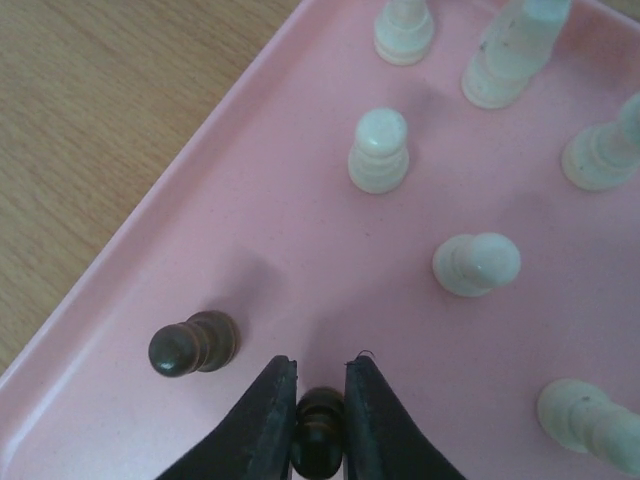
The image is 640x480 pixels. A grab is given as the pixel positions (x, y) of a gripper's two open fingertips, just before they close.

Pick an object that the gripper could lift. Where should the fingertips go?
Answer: [[123, 333], [296, 354]]

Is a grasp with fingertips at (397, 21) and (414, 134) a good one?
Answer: No

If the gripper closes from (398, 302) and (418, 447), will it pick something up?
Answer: No

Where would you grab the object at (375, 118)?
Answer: [[367, 107], [387, 229]]

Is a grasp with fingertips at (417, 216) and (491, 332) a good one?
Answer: Yes

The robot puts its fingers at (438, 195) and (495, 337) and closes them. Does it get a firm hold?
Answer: Yes

